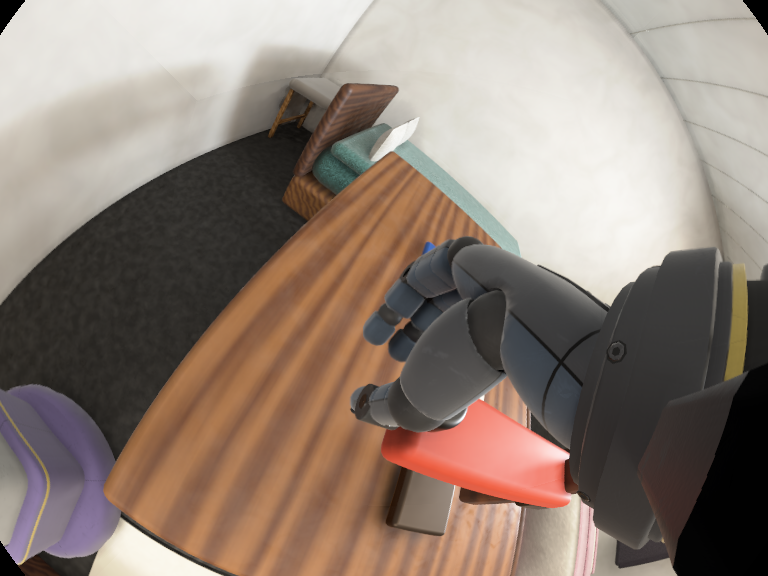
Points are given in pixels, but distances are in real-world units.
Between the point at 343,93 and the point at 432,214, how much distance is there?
79.8 cm

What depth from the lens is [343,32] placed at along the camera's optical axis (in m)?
1.543

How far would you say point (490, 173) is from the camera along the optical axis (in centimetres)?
212.4

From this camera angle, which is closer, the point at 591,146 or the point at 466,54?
the point at 466,54

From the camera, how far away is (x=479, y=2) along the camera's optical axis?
119.4 cm

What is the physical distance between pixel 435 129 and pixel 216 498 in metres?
2.464

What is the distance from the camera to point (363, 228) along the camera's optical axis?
0.597 metres

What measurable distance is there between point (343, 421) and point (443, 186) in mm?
1790

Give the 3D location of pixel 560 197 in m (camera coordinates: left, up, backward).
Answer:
(-1.572, 0.806, -2.032)

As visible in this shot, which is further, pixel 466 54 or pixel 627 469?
pixel 466 54

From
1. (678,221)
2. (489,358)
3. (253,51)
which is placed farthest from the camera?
(678,221)

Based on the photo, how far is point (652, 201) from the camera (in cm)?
165.4

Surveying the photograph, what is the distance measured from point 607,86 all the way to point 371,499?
109.56 inches

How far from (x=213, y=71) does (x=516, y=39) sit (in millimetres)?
2067

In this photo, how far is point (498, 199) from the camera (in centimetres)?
225.0

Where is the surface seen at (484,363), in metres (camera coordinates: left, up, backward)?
(-0.026, -0.020, -0.068)

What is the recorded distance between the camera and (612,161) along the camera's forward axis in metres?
1.638

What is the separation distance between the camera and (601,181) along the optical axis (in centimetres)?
178.8

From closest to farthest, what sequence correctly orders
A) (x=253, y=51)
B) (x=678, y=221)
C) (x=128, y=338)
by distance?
(x=128, y=338) → (x=253, y=51) → (x=678, y=221)

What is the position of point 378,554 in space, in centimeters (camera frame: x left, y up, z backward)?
(0.7, -35.6, -24.8)

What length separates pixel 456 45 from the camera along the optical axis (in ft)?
4.928

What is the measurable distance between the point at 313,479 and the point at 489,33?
2573 mm

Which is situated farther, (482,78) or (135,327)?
(482,78)
